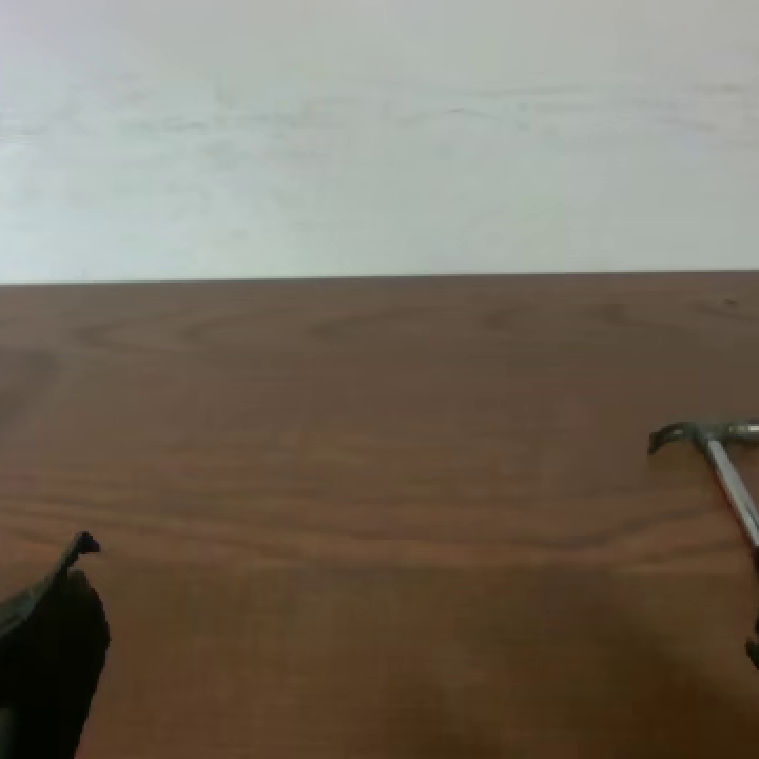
Please indicate whether the hammer at (x=709, y=435) is to the right or left of the gripper jaws in the image.
Right.
Would a straight-line move of 0.7 m from the gripper's fingertips be too short to reach the shaft at (x=728, y=475)? Reply YES or NO.
NO.
moving the gripper 0.1 m forward: do the fingertips end up short of the hammer at (x=709, y=435)? Reply YES or NO.
YES.
